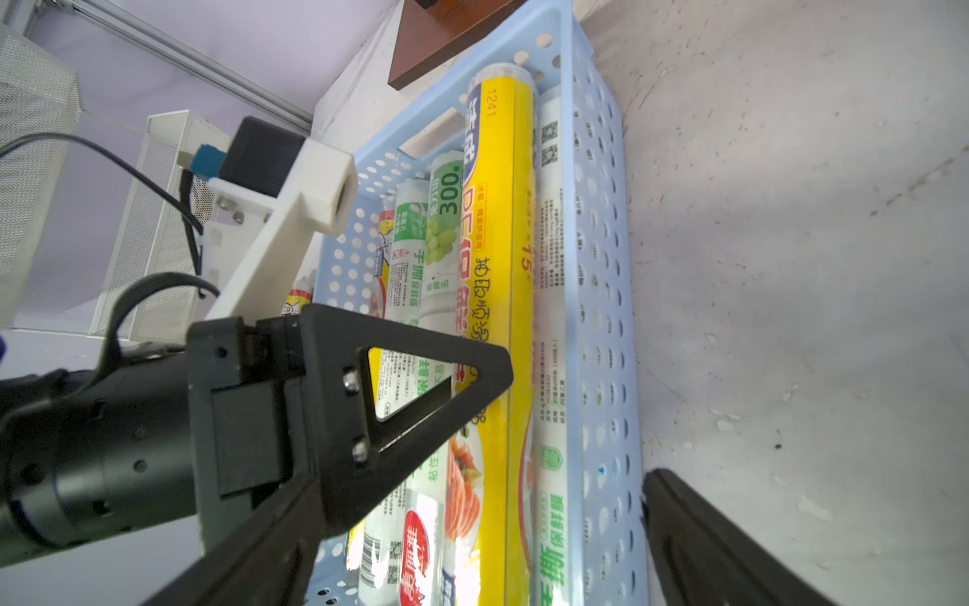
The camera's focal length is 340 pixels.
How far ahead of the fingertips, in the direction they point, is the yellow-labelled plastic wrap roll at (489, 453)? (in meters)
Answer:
0.039 m.
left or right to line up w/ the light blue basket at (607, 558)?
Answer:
Right.
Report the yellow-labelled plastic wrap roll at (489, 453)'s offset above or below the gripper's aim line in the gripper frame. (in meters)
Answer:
0.032 m down.
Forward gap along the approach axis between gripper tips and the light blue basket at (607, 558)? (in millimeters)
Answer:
13 mm.
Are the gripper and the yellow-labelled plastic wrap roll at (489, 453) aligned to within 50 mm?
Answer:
Yes.
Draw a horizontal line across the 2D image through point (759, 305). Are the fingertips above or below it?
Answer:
Below.
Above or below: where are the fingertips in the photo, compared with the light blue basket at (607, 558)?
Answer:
Above.
